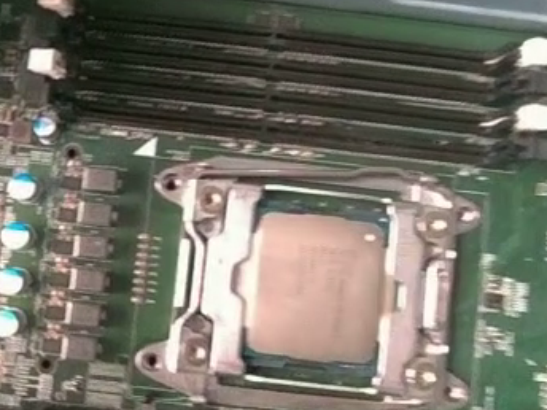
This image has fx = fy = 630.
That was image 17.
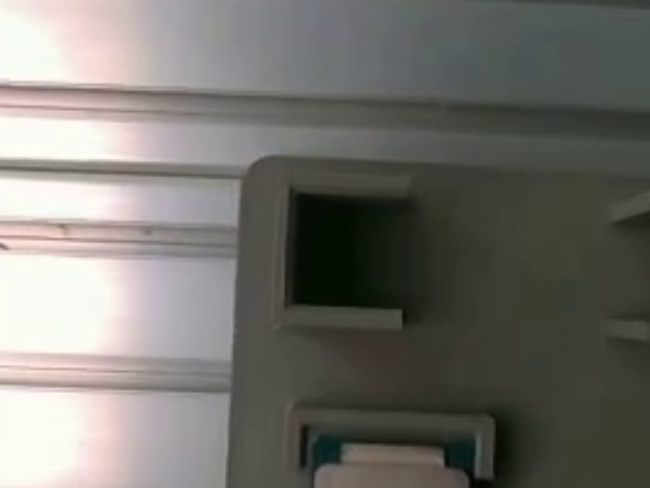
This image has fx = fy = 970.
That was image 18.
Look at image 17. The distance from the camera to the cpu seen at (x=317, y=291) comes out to 0.195 m.
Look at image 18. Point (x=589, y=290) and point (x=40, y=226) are 0.162 m apart.
